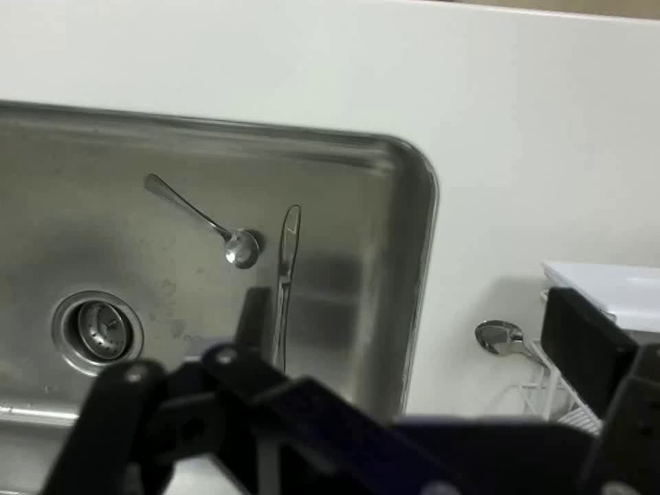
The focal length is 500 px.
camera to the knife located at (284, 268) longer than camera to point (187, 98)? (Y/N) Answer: Y
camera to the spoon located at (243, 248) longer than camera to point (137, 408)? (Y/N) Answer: Y
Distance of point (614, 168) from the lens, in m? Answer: 0.419 m
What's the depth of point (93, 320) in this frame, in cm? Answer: 62.1 cm
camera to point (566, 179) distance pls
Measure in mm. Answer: 422 mm
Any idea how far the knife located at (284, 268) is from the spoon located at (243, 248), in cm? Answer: 5.4 cm
